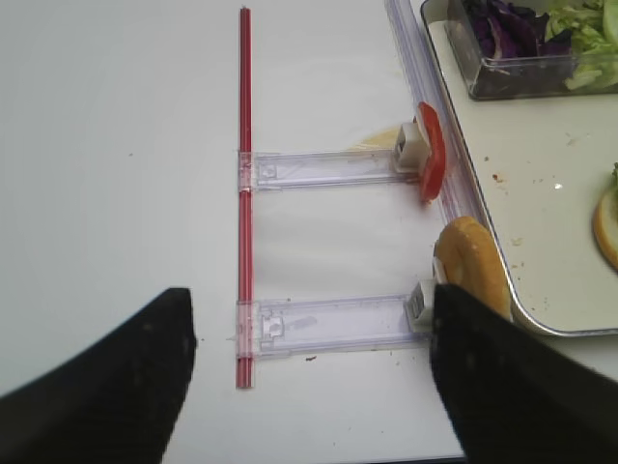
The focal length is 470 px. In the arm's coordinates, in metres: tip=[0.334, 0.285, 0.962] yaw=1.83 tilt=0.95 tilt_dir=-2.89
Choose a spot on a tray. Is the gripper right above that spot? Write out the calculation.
Tray: pixel (541, 324)
Going straight down, the gripper lands at: (306, 435)
Error right in the image ~ 0.153 m
Error up in the image ~ 0.063 m
Image right, in the arm's axes = (cos(yaw), sin(yaw)) = (cos(1.83), sin(1.83)) = (-0.256, 0.967)
Image up, in the arm's axes = (-sin(yaw), cos(yaw)) = (-0.967, -0.256)
Move = error right * image right + error up * image up = 0.153 * (-0.256, 0.967) + 0.063 * (-0.967, -0.256) = (-0.100, 0.132) m
Target = tip + move = (0.334, 0.285) + (-0.100, 0.132) = (0.234, 0.417) m
Length of the move = sqrt((-0.100)**2 + 0.132**2) = 0.166 m
Lined up (within 0.02 m)? 0.166 >= 0.02, so no
